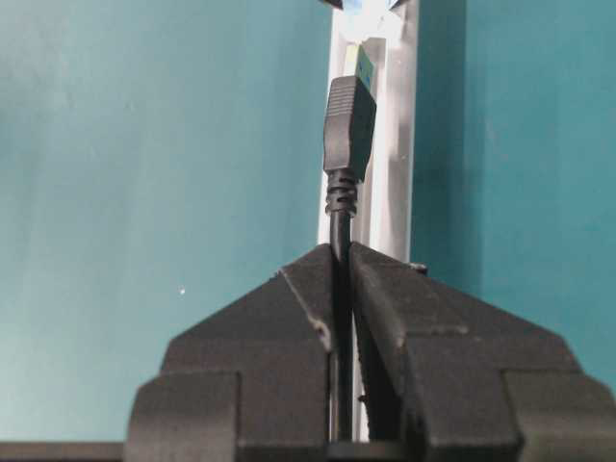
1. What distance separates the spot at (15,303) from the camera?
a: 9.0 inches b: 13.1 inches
a
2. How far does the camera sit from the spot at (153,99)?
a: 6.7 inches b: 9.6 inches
b
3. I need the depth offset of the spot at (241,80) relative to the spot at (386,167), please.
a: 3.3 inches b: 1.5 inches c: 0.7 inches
b
